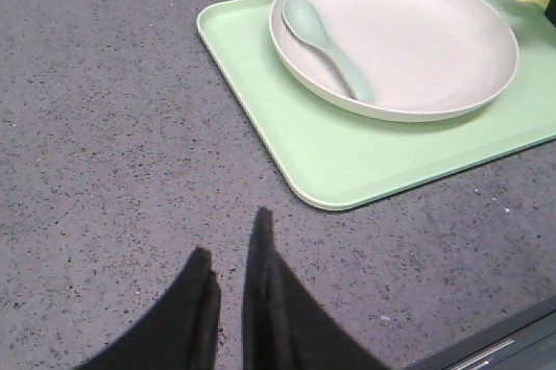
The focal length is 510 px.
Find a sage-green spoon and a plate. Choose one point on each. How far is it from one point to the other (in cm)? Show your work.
Sage-green spoon: at (301, 20), depth ≈ 49.3 cm
Plate: at (436, 52), depth ≈ 49.6 cm
Gap across the image ≈ 13.3 cm
Depth gap = 49.6 - 49.3 = 0.3 cm
Total distance = sqrt(gap across the image^2 + depth gap^2) = sqrt(13.3^2 + 0.3^2) = 13.3 cm
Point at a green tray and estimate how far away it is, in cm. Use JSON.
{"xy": [339, 158], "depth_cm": 40.6}
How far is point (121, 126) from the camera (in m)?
0.42
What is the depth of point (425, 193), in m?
0.39
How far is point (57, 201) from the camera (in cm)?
37.1
